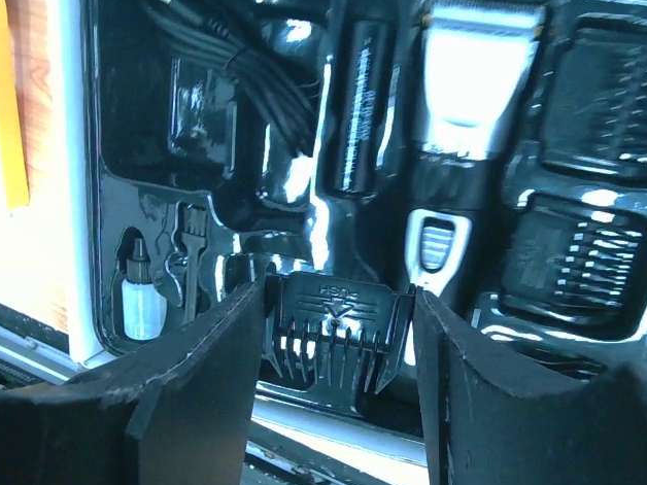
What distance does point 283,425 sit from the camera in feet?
0.307

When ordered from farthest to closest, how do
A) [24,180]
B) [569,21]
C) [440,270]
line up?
1. [24,180]
2. [440,270]
3. [569,21]

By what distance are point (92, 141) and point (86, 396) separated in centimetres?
20.0

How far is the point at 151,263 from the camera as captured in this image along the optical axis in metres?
0.218

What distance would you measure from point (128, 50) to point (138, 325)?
132mm

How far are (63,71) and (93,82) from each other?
0.011 metres

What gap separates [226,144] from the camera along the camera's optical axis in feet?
0.695

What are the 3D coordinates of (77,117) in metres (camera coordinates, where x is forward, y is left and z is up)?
(0.203, 0.108, 0.055)

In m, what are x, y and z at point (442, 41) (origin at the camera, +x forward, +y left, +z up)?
(0.163, -0.045, 0.076)

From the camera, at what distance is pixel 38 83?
0.272m

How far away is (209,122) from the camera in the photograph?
0.769ft

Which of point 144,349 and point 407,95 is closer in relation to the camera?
point 144,349

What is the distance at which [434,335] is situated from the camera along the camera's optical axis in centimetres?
10.0

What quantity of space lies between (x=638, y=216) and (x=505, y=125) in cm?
5.8

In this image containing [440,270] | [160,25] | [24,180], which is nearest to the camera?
[440,270]

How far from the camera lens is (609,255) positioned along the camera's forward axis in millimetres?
162

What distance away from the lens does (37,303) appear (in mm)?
323

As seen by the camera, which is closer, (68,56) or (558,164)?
(558,164)

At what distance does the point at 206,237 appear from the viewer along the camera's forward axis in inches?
8.15

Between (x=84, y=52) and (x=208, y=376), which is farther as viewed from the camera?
(x=84, y=52)

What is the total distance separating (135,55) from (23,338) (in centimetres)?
25.0

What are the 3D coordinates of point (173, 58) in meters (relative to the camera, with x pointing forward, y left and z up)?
(0.228, 0.075, 0.093)

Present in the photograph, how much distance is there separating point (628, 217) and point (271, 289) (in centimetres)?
13.1
